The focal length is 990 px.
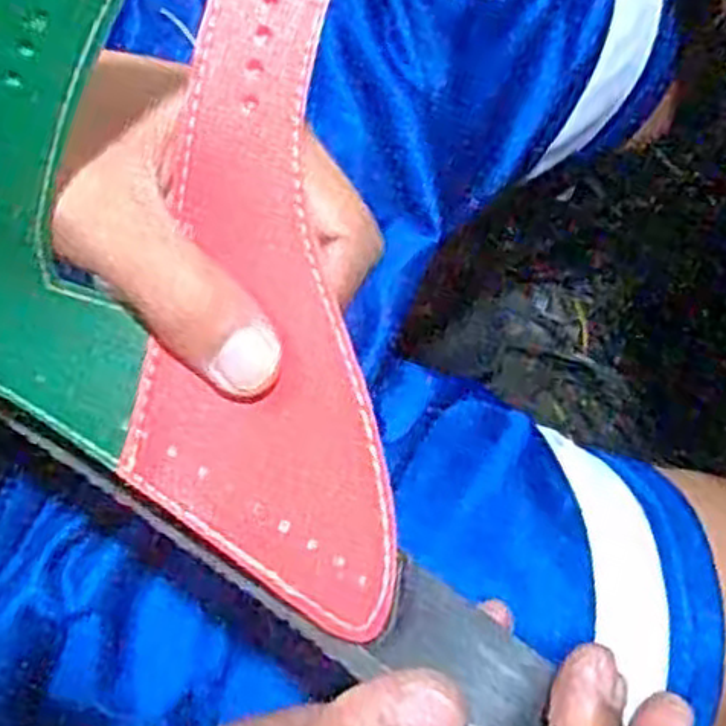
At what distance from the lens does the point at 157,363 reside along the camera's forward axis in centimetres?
24.8

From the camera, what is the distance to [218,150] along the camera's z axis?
0.245 meters

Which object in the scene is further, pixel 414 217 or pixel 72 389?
pixel 414 217

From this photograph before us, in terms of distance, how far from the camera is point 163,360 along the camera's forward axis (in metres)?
0.248

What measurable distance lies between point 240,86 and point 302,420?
8.5cm

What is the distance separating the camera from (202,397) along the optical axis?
24.6 cm

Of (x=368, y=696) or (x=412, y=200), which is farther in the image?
(x=412, y=200)

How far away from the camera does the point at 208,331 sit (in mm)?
236

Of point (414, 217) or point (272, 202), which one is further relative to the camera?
point (414, 217)

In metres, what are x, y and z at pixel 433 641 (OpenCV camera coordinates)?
(0.016, 0.064, 0.232)

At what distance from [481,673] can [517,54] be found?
1.178 feet

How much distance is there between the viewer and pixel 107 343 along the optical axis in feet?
0.820

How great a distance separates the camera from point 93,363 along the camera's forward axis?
25.1 cm

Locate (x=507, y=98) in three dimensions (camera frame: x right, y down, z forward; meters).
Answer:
(0.074, -0.136, 0.502)

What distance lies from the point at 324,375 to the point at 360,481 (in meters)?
0.026

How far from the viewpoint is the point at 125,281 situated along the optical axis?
0.772 feet

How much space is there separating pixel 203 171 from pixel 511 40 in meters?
0.297

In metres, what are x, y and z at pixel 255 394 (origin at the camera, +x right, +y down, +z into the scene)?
(-0.026, 0.007, 0.240)

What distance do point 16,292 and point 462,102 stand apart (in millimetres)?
293

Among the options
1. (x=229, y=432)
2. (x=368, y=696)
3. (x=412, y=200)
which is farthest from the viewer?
(x=412, y=200)

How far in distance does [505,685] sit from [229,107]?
15.2 cm

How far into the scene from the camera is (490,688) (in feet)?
0.740

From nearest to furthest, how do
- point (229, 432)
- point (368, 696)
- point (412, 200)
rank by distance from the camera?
point (368, 696), point (229, 432), point (412, 200)
